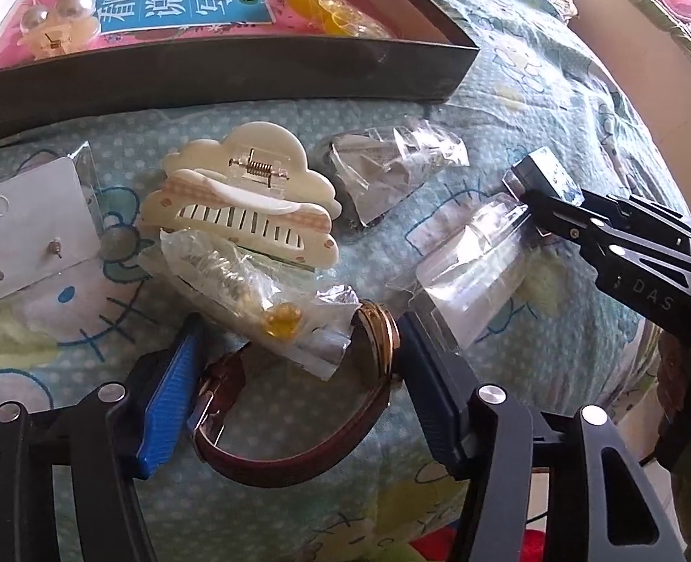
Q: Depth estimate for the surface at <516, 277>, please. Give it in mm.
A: Approximately 166mm.
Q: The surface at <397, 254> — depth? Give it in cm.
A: The surface at <397, 254> sits about 16.1cm away.
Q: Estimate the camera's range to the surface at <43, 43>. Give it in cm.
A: The depth is 10.8cm.
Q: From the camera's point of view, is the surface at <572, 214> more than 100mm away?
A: yes
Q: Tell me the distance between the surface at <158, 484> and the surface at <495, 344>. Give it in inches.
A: It comes to 5.7in.
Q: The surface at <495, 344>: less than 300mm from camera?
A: yes
